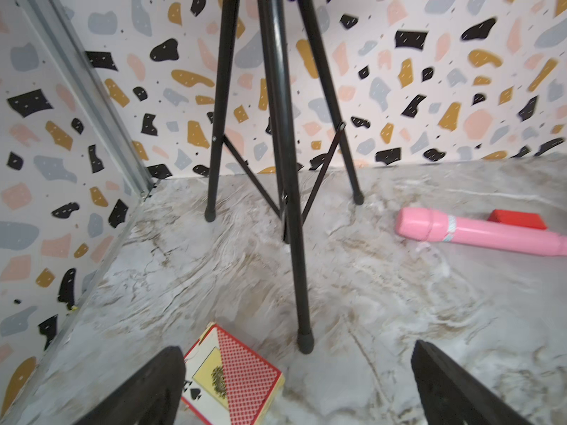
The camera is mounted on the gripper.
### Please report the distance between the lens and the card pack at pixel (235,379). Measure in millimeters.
221 mm

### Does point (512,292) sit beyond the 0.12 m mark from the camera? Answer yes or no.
yes

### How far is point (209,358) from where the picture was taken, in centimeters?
23.4 cm

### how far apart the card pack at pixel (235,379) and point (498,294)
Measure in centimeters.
31.4 cm

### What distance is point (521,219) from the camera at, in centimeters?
30.8 cm

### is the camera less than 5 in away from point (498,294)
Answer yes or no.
no

